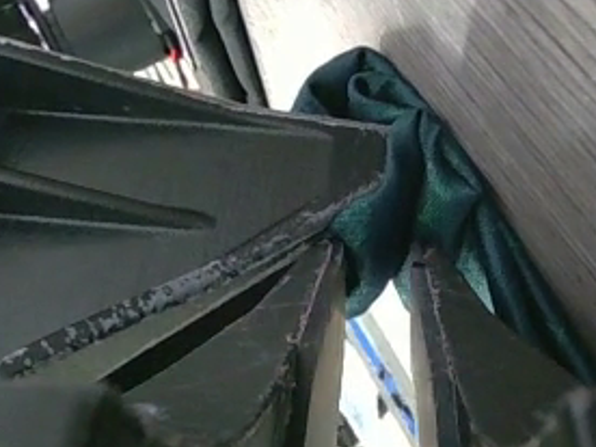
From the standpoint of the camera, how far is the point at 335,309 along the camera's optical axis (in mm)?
139

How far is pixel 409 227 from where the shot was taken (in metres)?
0.155

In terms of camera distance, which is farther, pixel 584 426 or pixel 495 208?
pixel 495 208

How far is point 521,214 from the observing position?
0.439 feet

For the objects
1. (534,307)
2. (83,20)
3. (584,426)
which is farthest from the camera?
(83,20)

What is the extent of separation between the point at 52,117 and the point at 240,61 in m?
0.175

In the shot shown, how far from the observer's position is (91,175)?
150 mm

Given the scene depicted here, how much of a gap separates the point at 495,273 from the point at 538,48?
51 millimetres

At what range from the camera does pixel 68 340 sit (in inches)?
5.32

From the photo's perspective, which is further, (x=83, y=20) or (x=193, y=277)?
(x=83, y=20)

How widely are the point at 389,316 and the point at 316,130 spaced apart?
16.3 centimetres

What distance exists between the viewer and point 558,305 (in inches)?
5.38

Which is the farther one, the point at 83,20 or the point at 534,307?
the point at 83,20

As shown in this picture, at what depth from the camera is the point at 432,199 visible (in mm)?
146

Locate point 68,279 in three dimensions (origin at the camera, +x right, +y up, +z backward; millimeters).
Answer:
(-37, -9, -141)

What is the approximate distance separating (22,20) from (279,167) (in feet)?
1.245

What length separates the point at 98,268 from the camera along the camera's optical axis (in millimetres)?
142

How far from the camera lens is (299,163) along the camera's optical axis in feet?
0.490

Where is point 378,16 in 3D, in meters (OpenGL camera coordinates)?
(0.015, 0.039, -0.154)

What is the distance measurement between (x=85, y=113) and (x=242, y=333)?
0.231ft

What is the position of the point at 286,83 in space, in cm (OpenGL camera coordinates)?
(-0.4, 4.7, -28.2)

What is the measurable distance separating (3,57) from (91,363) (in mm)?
54

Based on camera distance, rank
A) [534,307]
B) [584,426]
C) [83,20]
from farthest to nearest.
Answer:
1. [83,20]
2. [534,307]
3. [584,426]
